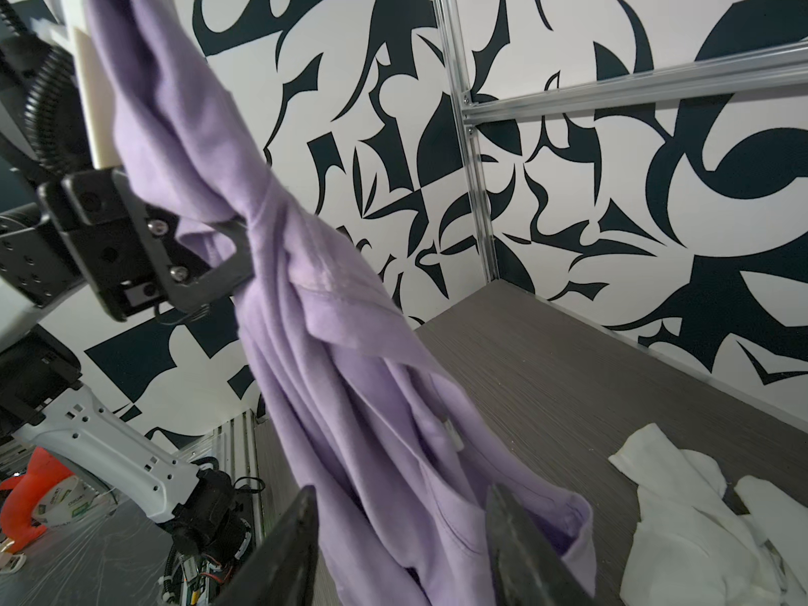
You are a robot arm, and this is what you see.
gripper-frame up/down to the lilac cloth seen at <310, 287>	1.6 inches up
gripper lateral delta to the lilac cloth seen at <310, 287>	1.2 inches left
forward reach from the fingertips to the lilac cloth seen at <310, 287>	1.8 inches
